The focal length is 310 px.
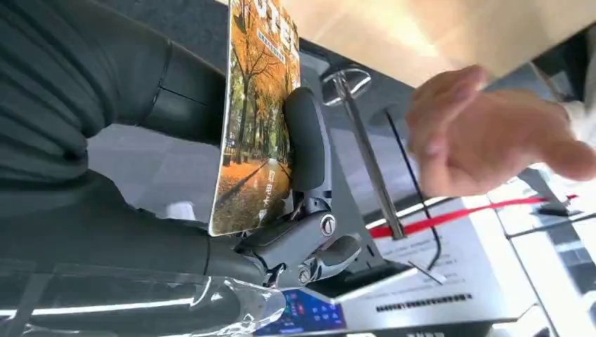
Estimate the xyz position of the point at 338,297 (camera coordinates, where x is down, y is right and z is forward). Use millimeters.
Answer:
(392, 123, 937)

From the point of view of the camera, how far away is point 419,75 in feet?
1.41

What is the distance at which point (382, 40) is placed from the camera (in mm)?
344

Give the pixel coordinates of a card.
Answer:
(256,119)

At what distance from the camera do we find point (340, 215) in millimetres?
1182

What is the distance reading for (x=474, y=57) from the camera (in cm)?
42.3

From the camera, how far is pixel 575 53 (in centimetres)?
58.9

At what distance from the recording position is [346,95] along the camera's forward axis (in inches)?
65.06

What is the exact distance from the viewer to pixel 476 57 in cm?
42.5

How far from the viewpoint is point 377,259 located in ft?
3.91
